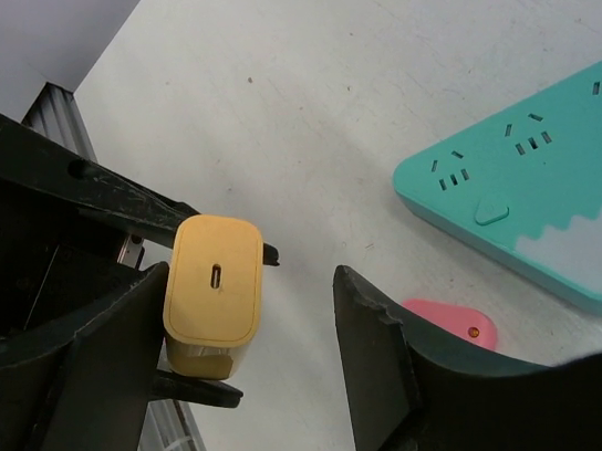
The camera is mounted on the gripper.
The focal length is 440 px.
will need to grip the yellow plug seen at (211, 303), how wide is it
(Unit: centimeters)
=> 2.7 cm
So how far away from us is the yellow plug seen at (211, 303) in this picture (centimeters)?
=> 12.6 cm
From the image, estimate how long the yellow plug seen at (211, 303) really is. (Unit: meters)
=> 0.054 m
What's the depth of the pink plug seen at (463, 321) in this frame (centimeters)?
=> 23.9 cm
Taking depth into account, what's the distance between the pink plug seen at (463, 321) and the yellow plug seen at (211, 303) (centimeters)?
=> 17.0 cm
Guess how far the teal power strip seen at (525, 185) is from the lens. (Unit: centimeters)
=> 21.4 cm
